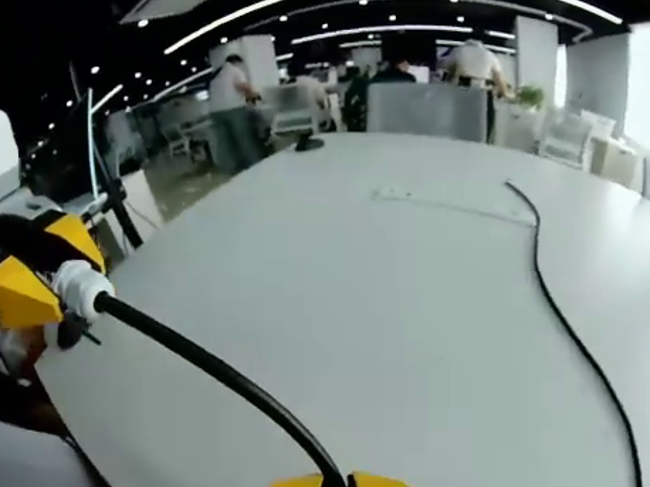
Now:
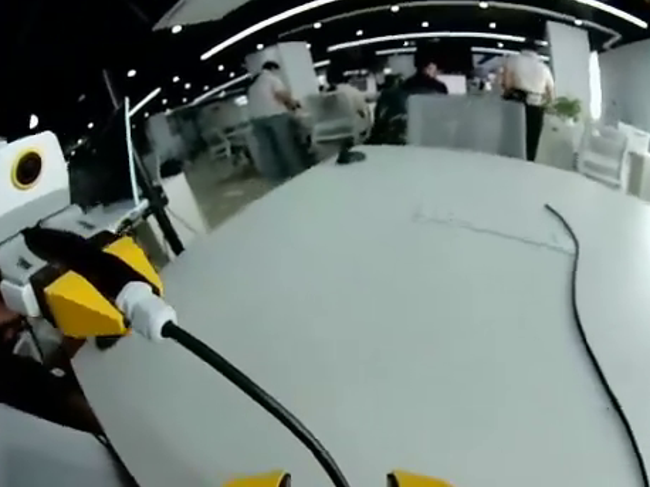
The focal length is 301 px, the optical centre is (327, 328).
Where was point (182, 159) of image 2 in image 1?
[141, 157]
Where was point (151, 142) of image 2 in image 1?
[110, 141]
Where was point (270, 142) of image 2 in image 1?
[228, 136]
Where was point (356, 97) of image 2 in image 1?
[317, 88]
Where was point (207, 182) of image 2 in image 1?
[166, 179]
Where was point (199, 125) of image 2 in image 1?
[159, 122]
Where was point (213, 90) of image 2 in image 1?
[175, 85]
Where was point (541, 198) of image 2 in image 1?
[501, 176]
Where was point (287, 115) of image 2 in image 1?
[247, 108]
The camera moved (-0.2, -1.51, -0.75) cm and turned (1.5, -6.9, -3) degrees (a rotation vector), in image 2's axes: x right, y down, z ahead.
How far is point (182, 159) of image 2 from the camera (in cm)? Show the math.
In image 1: (141, 157)
Lens distortion: too large to triangulate
Depth by eye ≈ 412.7 cm
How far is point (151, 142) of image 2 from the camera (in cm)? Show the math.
In image 1: (110, 141)
Lens distortion: too large to triangulate
Depth by eye ≈ 361.3 cm
